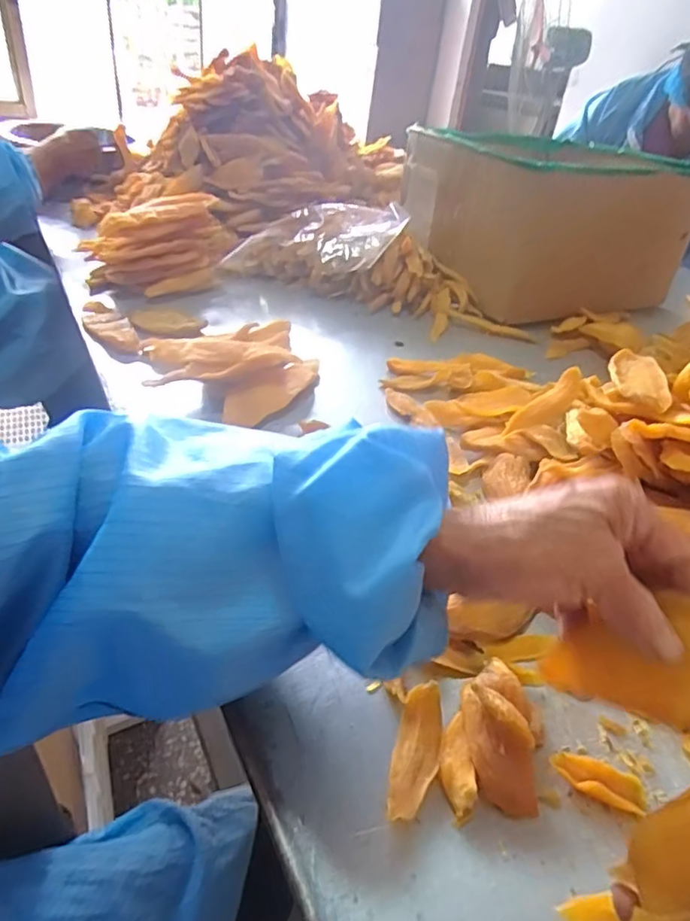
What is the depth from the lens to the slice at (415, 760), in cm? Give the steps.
Edges: (429, 681), (404, 821)
Real span parallel to the image plane ≈ 7.4 cm
Span in the image = √((429 − 404)² + (821 − 681)²) = 142 px
Focal length ≈ 580 px
Depth = focal length × real span ÷ span in the image = 580 × 7.4 ÷ 142 = 30.2 cm
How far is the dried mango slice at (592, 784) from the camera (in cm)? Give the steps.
Edges: (550, 759), (646, 803)
Real span parallel to the image plane ≈ 5.6 cm
Span in the image = √((646 − 550)² + (803 − 759)²) = 106 px
Depth = focal length × real span ÷ span in the image = 580 × 5.6 ÷ 106 = 30.6 cm
